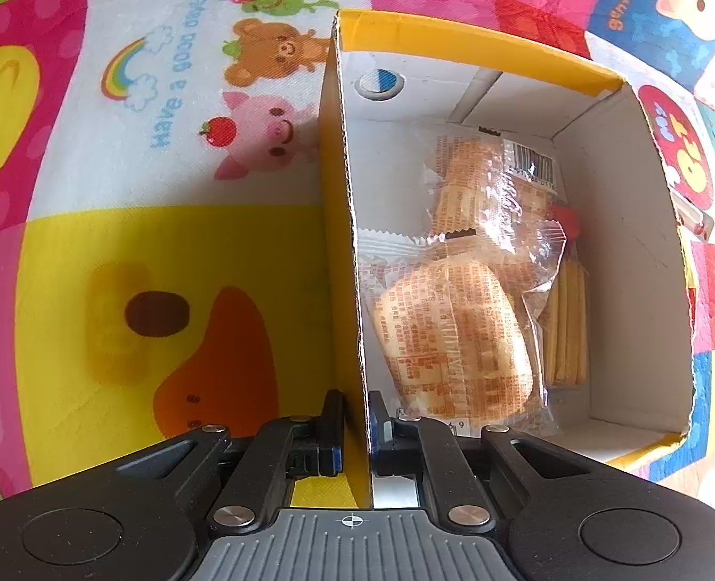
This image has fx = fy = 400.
Depth estimate for the spot at (495, 342), please.
=> 150 mm.
Estimate the camera's range to the spot at (30, 331).
=> 156 mm.
I'd like the distance from the camera to the spot at (648, 397).
=> 156 mm.
am i right that the spot at (80, 117) is further from camera than the spot at (536, 22)
Reply YES or NO.
=> NO.
depth of the spot at (299, 295)
=> 186 mm.
How far from the camera would you say the spot at (479, 420) is?
=> 154 mm.
